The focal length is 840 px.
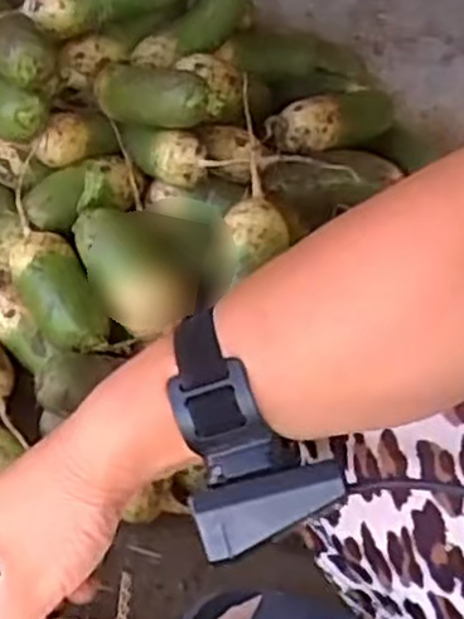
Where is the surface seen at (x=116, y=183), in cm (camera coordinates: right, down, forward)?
(-11.9, -13.1, 85.6)

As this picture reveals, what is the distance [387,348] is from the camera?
357 mm

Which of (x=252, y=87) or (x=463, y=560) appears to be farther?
(x=252, y=87)

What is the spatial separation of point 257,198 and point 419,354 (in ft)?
1.526

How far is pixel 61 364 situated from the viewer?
740 mm

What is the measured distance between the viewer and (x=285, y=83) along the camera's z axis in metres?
0.977

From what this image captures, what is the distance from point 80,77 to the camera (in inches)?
34.02

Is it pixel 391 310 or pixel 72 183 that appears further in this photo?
pixel 72 183

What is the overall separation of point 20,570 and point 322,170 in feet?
1.900

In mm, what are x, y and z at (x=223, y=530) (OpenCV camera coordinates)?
(-5, 95, 376)

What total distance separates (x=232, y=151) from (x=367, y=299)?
529 mm

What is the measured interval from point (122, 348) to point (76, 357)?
5.4 centimetres

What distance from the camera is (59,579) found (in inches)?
14.93

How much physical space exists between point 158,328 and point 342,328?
44.8 centimetres

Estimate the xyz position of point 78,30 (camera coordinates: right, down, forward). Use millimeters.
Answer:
(-158, -290, 845)

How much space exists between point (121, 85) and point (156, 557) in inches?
17.60

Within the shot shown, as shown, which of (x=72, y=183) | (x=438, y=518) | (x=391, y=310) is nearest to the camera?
(x=391, y=310)

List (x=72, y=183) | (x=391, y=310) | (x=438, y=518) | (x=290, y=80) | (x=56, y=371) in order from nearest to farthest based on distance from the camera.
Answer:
(x=391, y=310) → (x=438, y=518) → (x=56, y=371) → (x=72, y=183) → (x=290, y=80)

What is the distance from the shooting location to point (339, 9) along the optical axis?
113.4 centimetres

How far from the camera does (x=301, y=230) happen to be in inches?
33.62

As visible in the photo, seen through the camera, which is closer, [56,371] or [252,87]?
[56,371]

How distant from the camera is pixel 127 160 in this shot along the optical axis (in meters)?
0.856

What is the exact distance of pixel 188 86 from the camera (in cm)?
75.6
